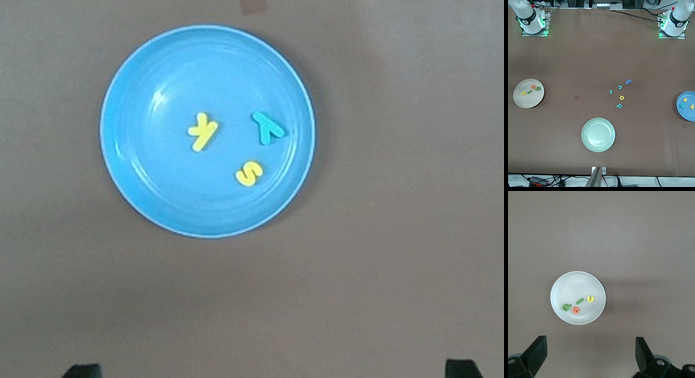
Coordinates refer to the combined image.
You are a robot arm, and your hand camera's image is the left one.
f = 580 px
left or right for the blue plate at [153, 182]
Left.
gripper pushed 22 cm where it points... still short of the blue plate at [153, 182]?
Yes.
